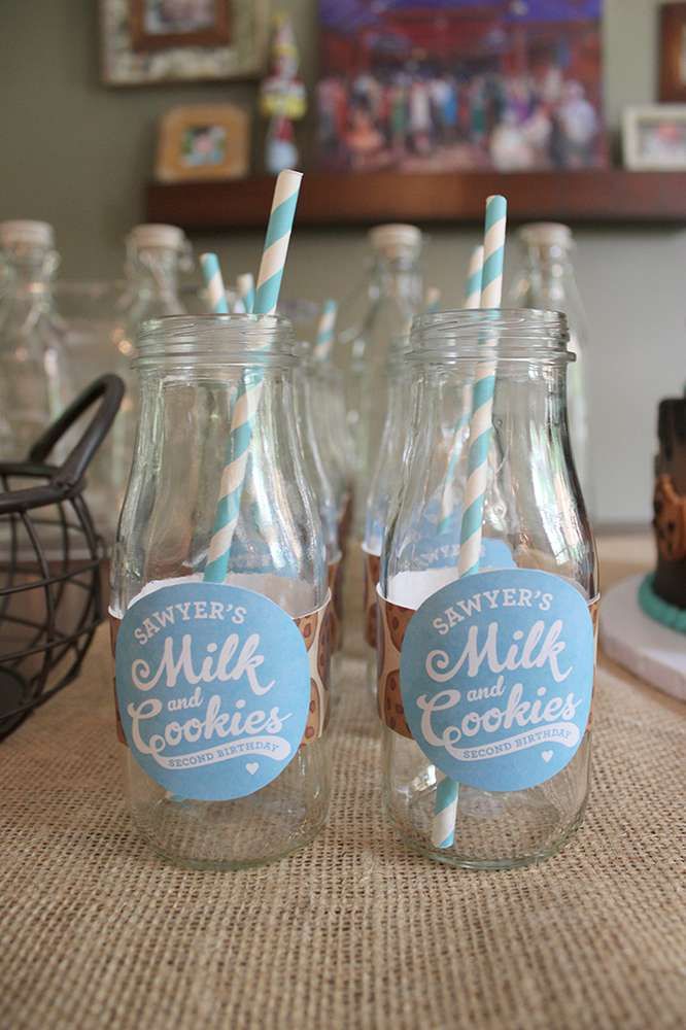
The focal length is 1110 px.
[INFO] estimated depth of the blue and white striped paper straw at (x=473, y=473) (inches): 11.6
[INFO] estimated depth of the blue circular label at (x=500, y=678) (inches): 11.3
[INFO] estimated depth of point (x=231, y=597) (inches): 11.1
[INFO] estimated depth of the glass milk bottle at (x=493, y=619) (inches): 11.2
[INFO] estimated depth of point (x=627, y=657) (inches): 17.3
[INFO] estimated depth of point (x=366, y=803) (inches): 12.8
